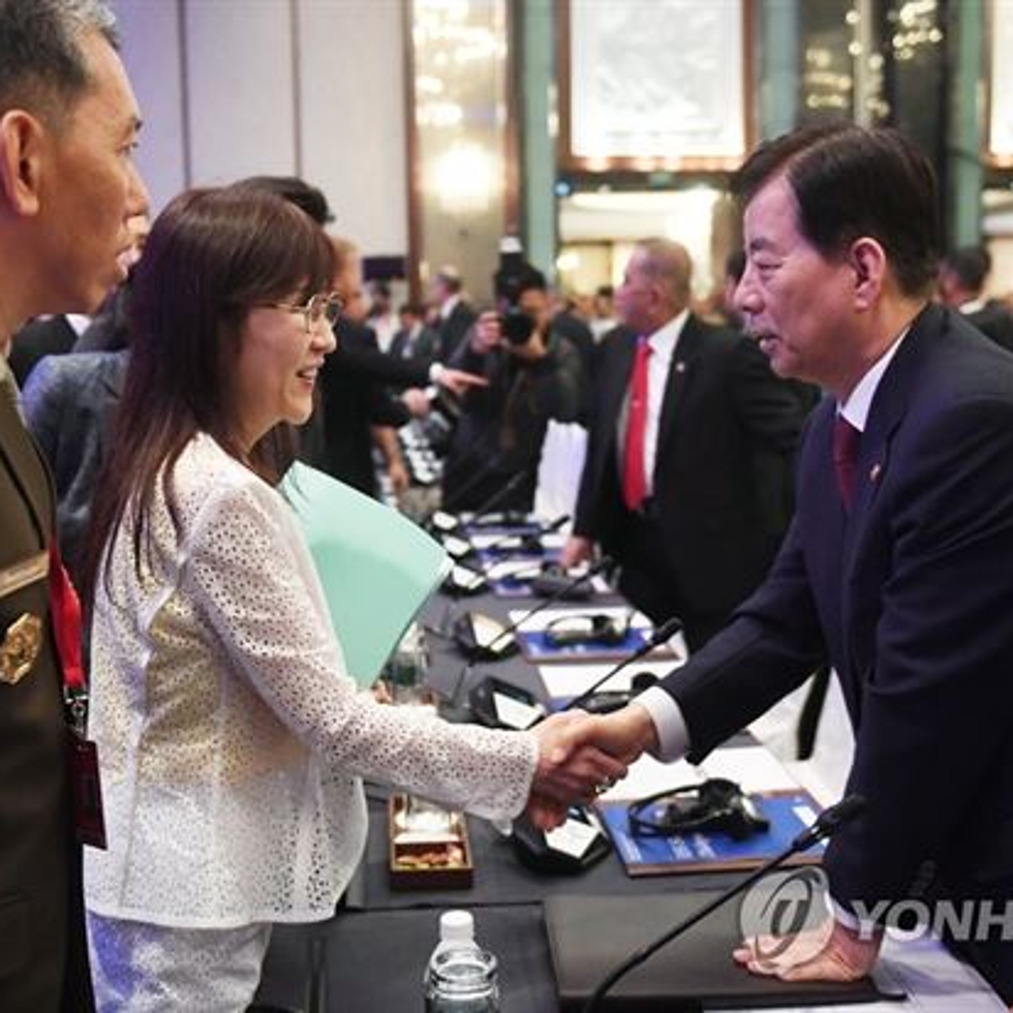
Report the depth value at the microphone on table located at [504, 648]. Give it in feet. Spell it out. Answer: eleven feet
How far off is the man in dark suit located at [928, 582] from whoever took this picture (feet)? Spell it out. Answer: six feet
If you stretched a string from the man in dark suit located at [928, 582] straight to the microphone on table located at [504, 648], how long would it be (feet)? Spell it out. Answer: four feet
